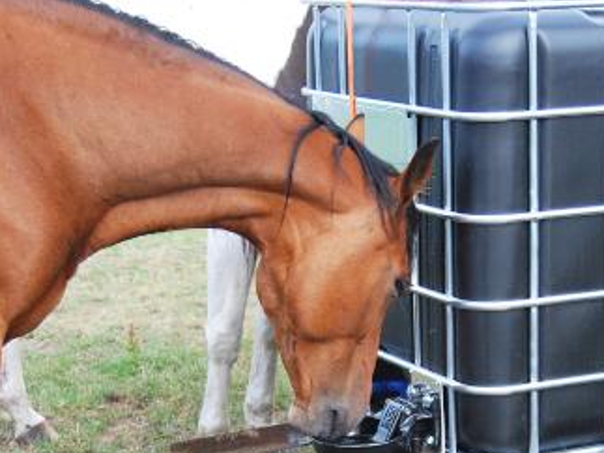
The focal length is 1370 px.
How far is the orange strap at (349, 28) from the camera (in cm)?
361.5
